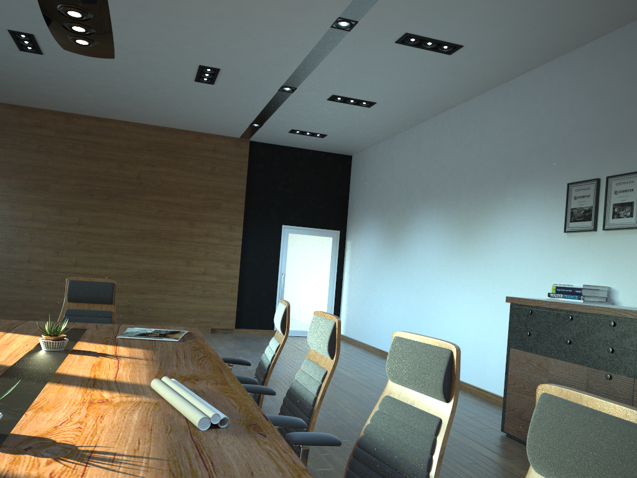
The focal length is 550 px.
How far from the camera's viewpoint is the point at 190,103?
836cm

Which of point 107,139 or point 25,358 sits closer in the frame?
point 25,358

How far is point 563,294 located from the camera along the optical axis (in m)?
4.89

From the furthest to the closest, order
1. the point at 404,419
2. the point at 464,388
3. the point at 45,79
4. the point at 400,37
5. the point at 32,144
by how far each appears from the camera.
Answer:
1. the point at 32,144
2. the point at 45,79
3. the point at 464,388
4. the point at 400,37
5. the point at 404,419

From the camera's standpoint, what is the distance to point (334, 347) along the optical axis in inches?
104

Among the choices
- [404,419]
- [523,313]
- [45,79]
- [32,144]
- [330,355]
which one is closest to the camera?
[404,419]

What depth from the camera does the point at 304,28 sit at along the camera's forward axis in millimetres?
5473

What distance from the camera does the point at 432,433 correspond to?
6.19ft

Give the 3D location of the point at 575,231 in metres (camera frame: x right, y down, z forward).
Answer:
(2.43, -0.32, 5.23)

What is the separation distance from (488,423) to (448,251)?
9.01 ft

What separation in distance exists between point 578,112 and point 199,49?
4.07 metres

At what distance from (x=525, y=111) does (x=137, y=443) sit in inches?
227

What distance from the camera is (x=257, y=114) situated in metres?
8.69

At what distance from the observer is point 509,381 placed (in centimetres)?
489

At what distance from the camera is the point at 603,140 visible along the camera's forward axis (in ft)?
16.5

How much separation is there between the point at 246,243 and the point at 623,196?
7085 mm

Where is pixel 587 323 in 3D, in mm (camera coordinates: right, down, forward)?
(1998, 437, 4092)

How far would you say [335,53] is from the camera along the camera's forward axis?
19.7ft

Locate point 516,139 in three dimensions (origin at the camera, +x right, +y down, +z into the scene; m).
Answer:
(2.23, -1.41, 6.23)

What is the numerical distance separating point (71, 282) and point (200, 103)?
4568 millimetres

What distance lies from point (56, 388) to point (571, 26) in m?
5.10

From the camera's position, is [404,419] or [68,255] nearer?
[404,419]

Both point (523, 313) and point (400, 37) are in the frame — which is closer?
point (523, 313)
